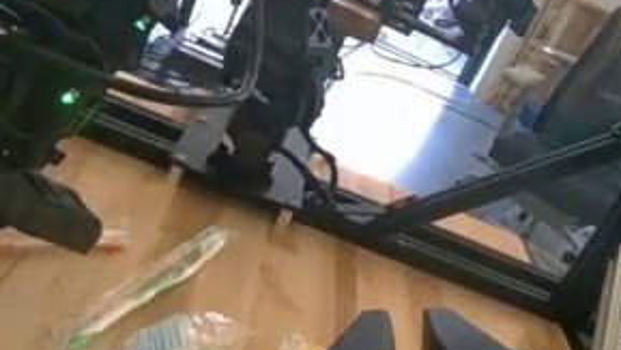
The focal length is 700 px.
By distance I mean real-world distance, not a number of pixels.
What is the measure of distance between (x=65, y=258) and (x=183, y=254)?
0.277 feet

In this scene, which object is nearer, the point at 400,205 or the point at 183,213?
the point at 183,213

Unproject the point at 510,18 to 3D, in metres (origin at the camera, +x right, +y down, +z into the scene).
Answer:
(0.545, -0.425, 1.884)

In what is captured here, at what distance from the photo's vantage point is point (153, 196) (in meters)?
0.600

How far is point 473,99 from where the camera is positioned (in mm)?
4297

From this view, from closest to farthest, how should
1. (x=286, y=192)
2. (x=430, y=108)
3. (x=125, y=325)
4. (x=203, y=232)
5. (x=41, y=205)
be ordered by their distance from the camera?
(x=41, y=205) → (x=125, y=325) → (x=203, y=232) → (x=286, y=192) → (x=430, y=108)

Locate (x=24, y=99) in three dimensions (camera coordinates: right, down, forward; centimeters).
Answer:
(-14.7, -3.8, 36.8)

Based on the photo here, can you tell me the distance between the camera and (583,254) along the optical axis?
67.4 centimetres

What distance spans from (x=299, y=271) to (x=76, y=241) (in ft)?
0.778

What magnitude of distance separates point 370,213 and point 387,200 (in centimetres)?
10.2

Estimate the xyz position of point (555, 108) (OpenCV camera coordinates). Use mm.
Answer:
(973, -263, 2725)

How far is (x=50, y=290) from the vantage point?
0.447m

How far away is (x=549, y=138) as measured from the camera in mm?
2717

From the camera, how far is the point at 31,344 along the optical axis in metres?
0.402

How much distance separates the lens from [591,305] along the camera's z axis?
26.64 inches

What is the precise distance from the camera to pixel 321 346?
1.664 ft

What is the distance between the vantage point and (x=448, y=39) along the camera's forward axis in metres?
1.935

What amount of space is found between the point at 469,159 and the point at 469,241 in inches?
120.74

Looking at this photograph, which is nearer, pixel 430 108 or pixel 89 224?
pixel 89 224

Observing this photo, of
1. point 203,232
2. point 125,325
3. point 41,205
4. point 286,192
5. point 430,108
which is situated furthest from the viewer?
point 430,108

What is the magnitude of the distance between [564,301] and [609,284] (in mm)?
55

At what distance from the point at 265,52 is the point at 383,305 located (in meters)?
0.241

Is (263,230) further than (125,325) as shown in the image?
Yes
